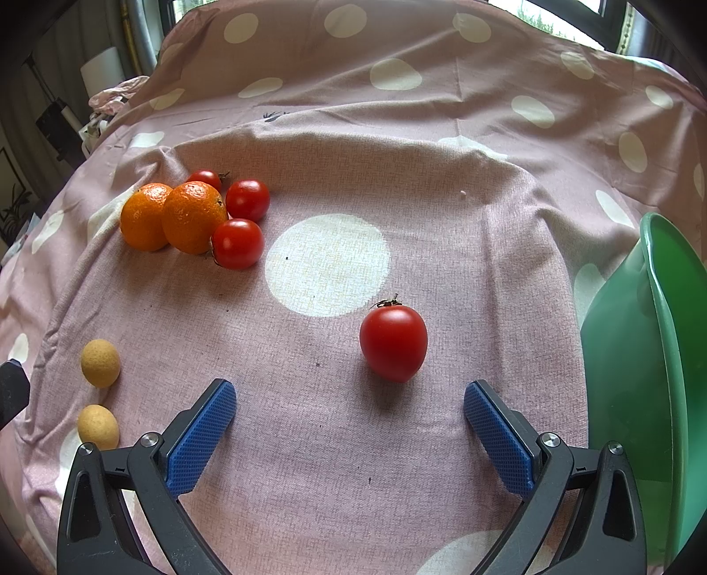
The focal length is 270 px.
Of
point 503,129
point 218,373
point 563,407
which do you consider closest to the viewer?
point 563,407

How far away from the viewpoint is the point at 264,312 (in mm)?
128

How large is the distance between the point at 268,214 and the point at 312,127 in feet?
0.287

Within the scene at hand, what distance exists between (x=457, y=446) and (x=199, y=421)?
9.7 centimetres

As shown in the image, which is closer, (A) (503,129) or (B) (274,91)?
(A) (503,129)

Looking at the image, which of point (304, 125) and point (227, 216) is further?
point (304, 125)

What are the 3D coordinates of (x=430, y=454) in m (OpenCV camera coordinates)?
(0.031, 0.060, 0.094)

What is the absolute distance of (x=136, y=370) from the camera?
10.9cm

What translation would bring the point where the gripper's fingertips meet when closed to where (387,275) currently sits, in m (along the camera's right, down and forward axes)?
(0.017, -0.051, 0.010)

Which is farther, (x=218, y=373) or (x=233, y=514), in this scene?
(x=218, y=373)

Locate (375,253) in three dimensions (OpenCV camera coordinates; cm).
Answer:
(1.2, -2.7, 14.6)

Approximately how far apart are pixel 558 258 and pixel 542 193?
0.064 m

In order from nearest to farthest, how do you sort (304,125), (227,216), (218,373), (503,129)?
(218,373)
(227,216)
(304,125)
(503,129)

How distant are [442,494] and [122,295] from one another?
0.676 ft

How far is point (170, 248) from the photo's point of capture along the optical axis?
14.7cm

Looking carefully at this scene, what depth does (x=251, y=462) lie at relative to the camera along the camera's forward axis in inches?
3.68

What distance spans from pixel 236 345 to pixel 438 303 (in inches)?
3.89

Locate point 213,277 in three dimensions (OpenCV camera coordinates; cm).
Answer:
(-7.8, -1.4, 13.7)

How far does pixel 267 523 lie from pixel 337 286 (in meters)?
0.115

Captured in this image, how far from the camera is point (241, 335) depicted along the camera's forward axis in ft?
0.400

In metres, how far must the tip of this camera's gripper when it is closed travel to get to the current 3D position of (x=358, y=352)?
0.018

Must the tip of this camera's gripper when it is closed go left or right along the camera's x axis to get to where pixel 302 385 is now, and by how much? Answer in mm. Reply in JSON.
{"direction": "left", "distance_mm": 23}

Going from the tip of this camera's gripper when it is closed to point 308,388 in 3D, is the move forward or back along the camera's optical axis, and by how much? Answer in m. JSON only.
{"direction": "back", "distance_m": 0.019}

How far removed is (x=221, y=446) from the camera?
0.314ft

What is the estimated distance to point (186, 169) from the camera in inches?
6.61

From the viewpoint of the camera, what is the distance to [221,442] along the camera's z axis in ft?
0.317

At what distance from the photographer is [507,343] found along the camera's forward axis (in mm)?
106
